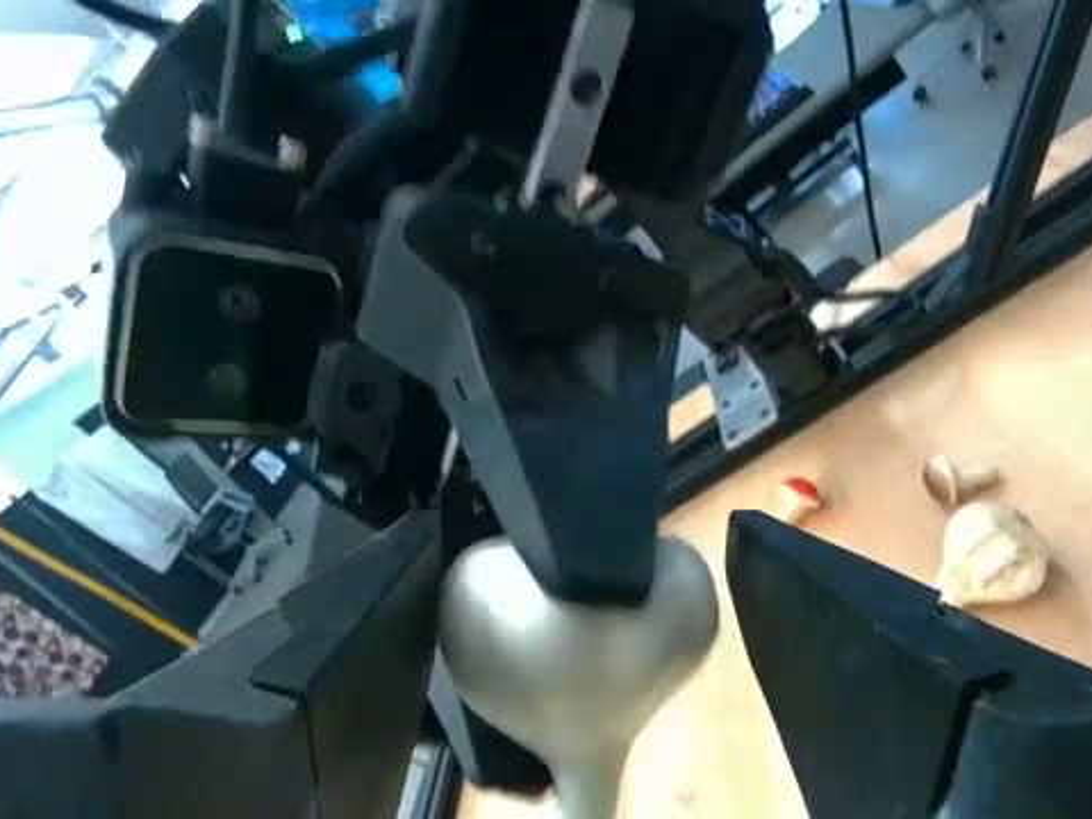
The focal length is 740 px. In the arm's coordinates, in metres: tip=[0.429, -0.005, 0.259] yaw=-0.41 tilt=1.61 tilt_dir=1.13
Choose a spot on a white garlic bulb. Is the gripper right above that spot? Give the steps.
White garlic bulb: pixel (993, 547)
Where the gripper would land: (599, 545)
Offset right in the picture ≈ 0.078 m
Offset up in the picture ≈ 0.209 m
Picture right, in the arm's axes = (cos(yaw), sin(yaw)) = (cos(-0.41), sin(-0.41)) = (0.917, -0.399)
Picture up, in the arm's axes = (-sin(yaw), cos(yaw)) = (0.399, 0.917)
Move = offset right · picture right + offset up · picture up = 0.078 · (0.917, -0.399) + 0.209 · (0.399, 0.917) = (0.155, 0.161) m
New position = tip + move = (0.429, -0.005) + (0.155, 0.161) = (0.584, 0.156) m
Length of the move = √(0.155² + 0.161²) = 0.223 m
Lined up (within 0.02 m)? 0.223 ≥ 0.02, so no
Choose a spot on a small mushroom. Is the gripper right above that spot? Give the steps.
Small mushroom: pixel (958, 481)
Where the gripper would land: (599, 545)
Offset right in the picture ≈ 0.099 m
Offset up in the picture ≈ 0.287 m
Picture right, in the arm's axes = (cos(yaw), sin(yaw)) = (cos(-0.41), sin(-0.41)) = (0.917, -0.399)
Picture up, in the arm's axes = (-sin(yaw), cos(yaw)) = (0.399, 0.917)
Move = offset right · picture right + offset up · picture up = 0.099 · (0.917, -0.399) + 0.287 · (0.399, 0.917) = (0.205, 0.224) m
New position = tip + move = (0.429, -0.005) + (0.205, 0.224) = (0.634, 0.219) m
Length of the move = √(0.205² + 0.224²) = 0.304 m
Lined up (within 0.02 m)? 0.304 ≥ 0.02, so no
